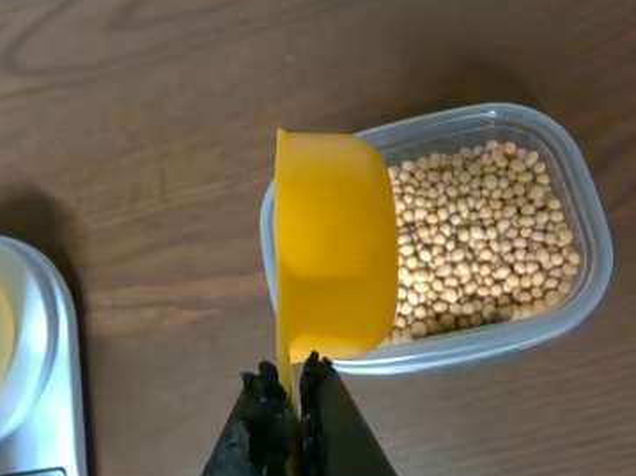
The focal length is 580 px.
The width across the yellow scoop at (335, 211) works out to 0.023 meters.
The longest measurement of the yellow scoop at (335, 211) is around 0.043 meters.
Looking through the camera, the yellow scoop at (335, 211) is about 0.103 meters away.
